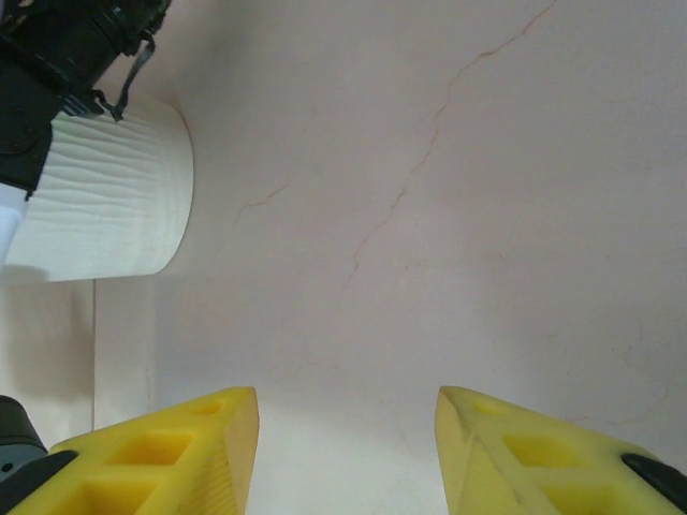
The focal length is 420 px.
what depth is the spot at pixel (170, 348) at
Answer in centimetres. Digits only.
50.5
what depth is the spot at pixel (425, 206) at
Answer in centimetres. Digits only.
27.6
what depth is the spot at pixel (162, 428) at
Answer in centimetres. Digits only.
7.2
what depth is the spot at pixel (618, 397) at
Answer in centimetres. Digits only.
20.0
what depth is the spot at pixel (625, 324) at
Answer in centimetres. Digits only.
20.0
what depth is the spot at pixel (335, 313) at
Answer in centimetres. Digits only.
32.6
